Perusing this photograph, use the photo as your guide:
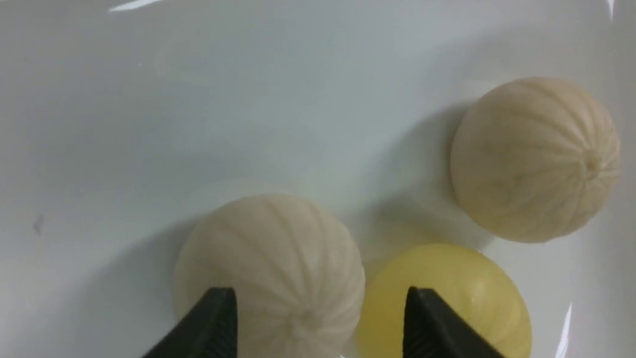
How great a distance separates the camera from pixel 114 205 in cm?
14.3

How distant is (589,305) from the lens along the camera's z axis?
0.719 ft

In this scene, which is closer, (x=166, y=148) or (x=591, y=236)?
(x=166, y=148)

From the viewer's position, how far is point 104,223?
0.143 metres

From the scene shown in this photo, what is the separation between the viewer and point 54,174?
0.449 feet

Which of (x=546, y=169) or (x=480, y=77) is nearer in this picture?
(x=546, y=169)

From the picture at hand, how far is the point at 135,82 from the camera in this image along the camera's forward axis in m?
0.140

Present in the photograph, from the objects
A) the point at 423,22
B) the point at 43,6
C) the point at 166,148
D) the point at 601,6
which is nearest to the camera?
the point at 43,6

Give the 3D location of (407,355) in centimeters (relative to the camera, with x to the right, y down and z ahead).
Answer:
(1.8, 3.6, 11.2)

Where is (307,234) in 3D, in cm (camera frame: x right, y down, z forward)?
(-0.3, 1.4, 13.2)

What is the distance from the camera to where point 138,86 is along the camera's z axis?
5.55 inches

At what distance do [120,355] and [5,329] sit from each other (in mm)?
30

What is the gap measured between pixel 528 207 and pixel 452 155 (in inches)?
1.12

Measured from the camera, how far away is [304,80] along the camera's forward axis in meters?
0.158

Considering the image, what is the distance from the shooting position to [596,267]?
221 mm

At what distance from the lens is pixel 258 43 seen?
0.497 feet

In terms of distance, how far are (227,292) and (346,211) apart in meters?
0.068

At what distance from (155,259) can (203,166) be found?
0.095 ft

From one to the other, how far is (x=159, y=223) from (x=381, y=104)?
0.246 ft

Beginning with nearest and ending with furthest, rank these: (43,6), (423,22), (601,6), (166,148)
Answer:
(43,6)
(166,148)
(423,22)
(601,6)

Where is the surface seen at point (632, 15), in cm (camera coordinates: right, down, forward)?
(12.1, -6.3, 21.7)

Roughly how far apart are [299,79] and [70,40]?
0.061 meters

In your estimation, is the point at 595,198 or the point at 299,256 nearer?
the point at 299,256
